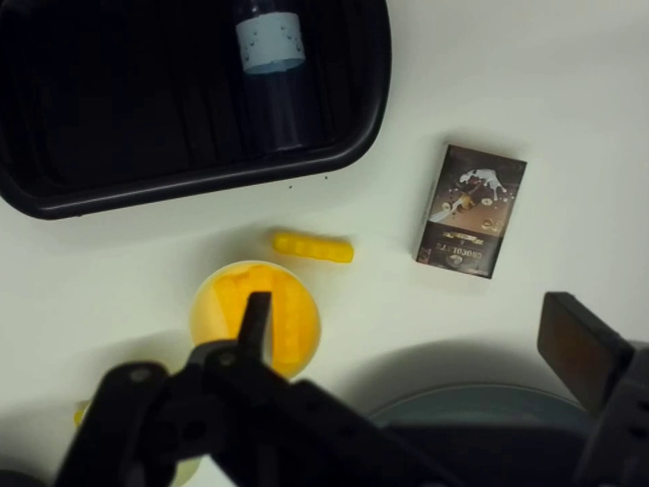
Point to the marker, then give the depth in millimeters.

Marker not visible.

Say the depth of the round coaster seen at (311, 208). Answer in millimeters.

Round coaster not found.

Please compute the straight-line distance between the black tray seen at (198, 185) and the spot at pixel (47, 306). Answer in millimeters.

146

